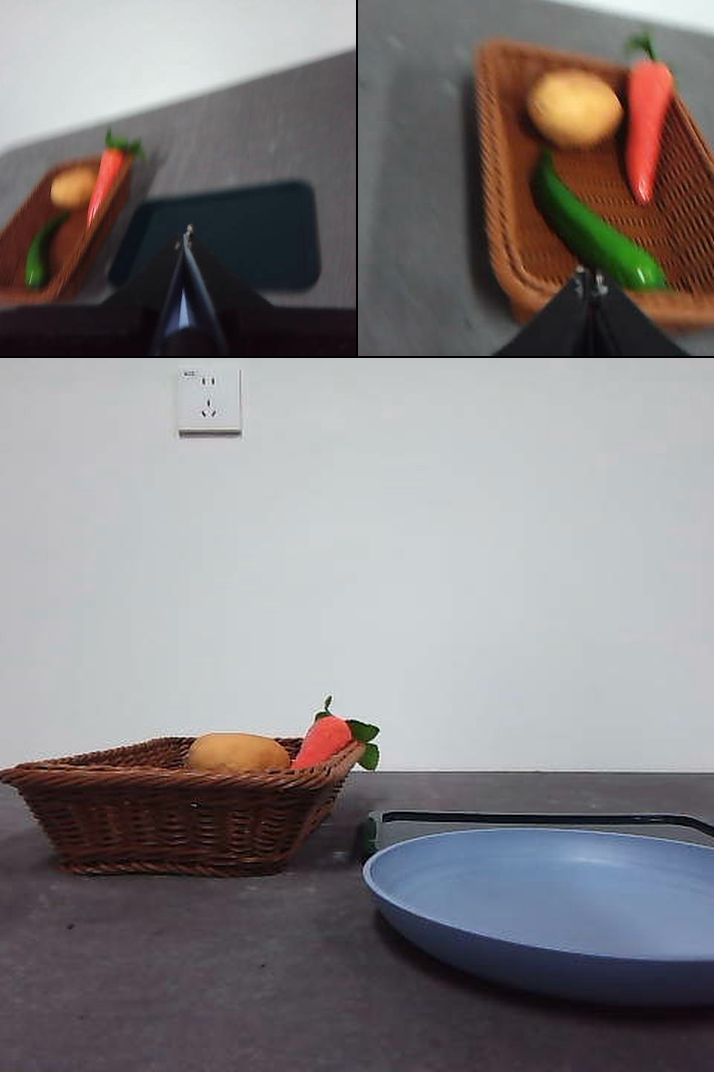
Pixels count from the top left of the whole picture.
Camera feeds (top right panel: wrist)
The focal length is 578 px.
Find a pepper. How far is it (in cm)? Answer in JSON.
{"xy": [592, 230], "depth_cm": 39.7}
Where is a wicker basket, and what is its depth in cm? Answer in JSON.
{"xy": [507, 248], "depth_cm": 32.4}
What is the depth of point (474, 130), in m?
0.50
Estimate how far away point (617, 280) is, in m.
0.38
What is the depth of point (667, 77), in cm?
52.6
